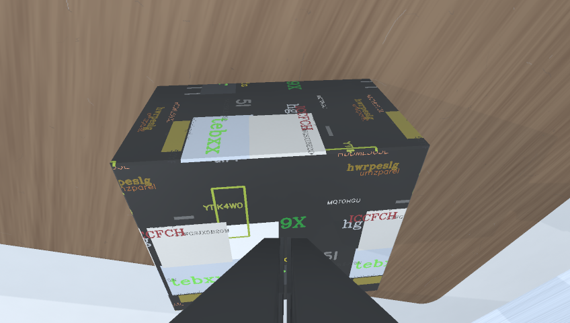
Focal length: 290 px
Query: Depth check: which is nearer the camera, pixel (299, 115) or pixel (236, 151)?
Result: Pixel (236, 151) is closer to the camera.
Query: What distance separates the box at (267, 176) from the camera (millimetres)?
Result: The depth is 102 millimeters.
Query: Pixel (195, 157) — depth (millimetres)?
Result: Around 96 millimeters.
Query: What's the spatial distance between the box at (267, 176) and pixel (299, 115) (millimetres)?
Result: They're about 32 millimeters apart.
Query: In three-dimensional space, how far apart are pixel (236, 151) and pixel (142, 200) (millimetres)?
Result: The distance is about 38 millimeters.
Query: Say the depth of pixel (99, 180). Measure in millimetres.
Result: Approximately 174 millimeters.
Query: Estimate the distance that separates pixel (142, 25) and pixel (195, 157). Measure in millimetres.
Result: Close to 74 millimeters.
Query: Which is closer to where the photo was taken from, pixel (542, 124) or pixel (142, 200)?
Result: Pixel (142, 200) is closest.
